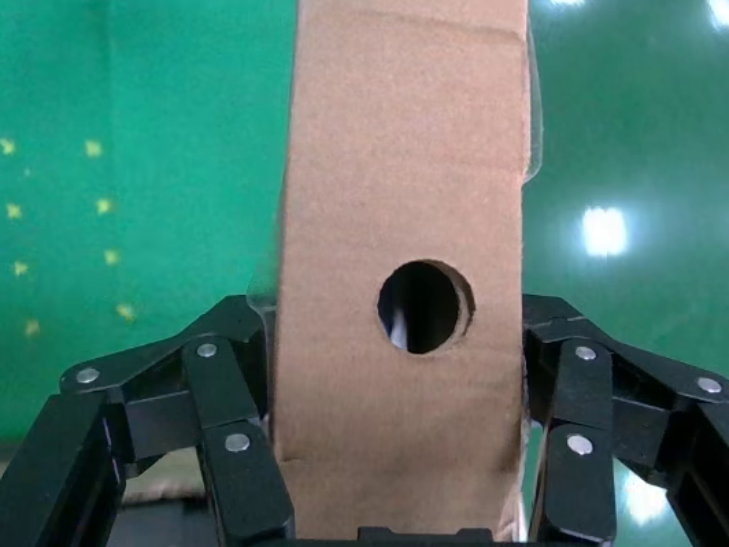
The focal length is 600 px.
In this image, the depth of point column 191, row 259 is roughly 0.548 m.
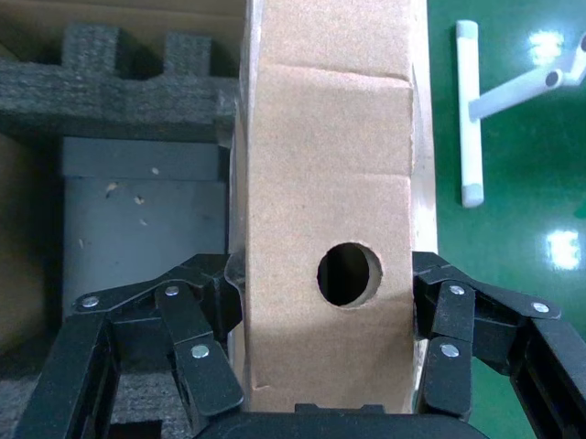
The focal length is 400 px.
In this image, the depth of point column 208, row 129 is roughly 0.373 m.
